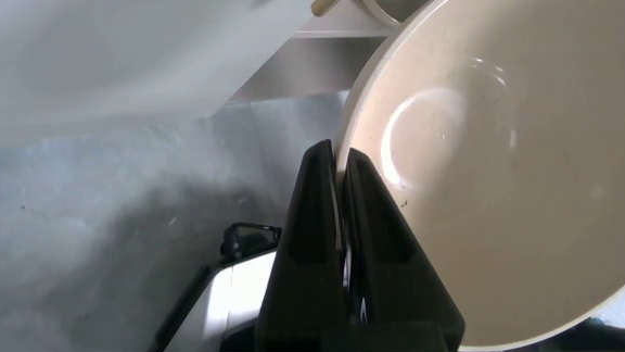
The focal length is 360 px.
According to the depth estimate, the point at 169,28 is 0.255 metres from the camera.
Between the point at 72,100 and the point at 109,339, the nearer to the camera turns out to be the point at 72,100.
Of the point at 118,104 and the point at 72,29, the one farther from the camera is the point at 118,104.
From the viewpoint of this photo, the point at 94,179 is 0.649 metres away.
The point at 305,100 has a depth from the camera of 0.880 metres.
